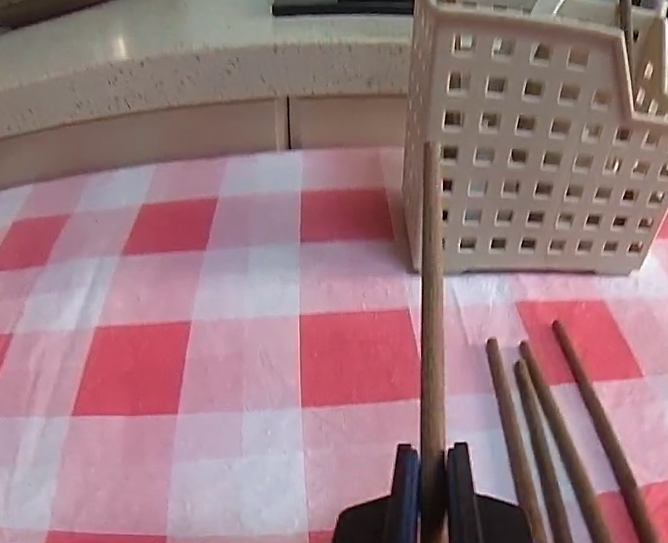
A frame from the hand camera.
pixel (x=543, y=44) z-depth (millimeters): 201
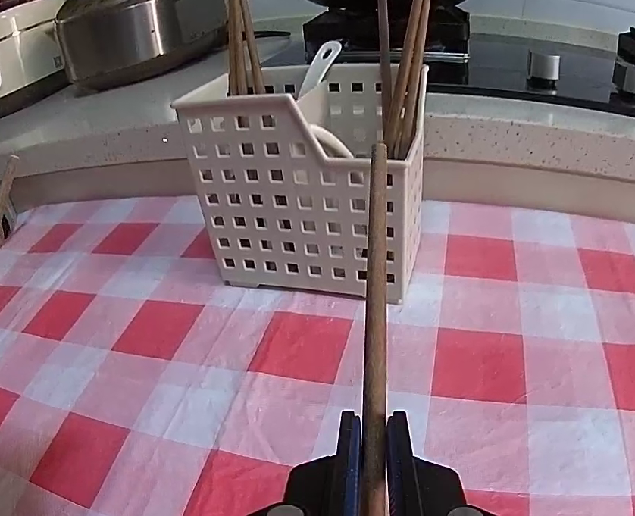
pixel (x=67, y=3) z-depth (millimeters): 634
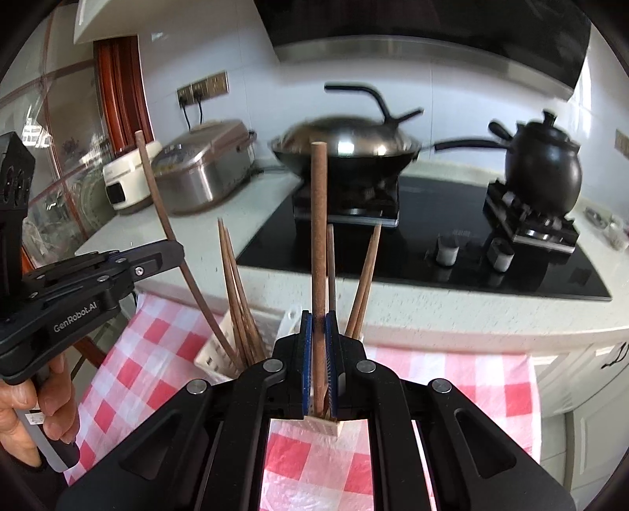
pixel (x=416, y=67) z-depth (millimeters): 494
